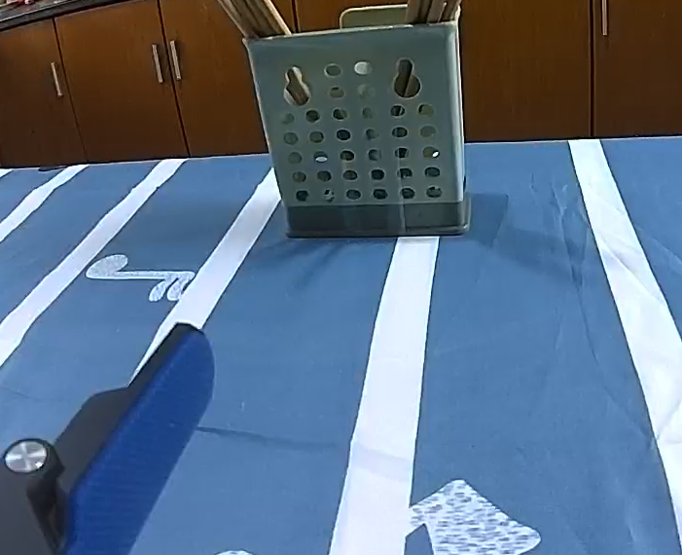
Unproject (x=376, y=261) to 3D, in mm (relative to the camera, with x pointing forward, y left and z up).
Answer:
(378, -22, 10)

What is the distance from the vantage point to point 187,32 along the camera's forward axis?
4.761 feet

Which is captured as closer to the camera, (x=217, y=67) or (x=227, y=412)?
(x=227, y=412)

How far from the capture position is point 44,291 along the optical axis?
0.40 m

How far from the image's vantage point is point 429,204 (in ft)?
1.26

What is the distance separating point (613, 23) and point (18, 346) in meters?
1.43

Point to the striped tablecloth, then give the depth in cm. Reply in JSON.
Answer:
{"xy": [658, 308], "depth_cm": 28.7}

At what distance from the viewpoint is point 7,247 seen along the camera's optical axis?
46.8 centimetres

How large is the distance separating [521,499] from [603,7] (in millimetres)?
1391

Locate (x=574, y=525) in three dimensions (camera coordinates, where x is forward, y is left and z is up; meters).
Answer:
(0.200, -0.082, -0.097)

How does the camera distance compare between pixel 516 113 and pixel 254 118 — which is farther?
pixel 254 118

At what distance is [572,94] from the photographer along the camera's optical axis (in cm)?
139.2

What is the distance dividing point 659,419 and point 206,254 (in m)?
0.30

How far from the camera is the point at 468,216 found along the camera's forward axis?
1.283 ft

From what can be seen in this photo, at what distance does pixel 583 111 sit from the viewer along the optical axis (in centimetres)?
141.4

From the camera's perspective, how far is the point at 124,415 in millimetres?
93

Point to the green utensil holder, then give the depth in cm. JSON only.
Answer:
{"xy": [371, 132], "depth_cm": 36.4}

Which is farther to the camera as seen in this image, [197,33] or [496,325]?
[197,33]

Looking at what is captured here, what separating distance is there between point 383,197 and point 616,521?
0.826 ft
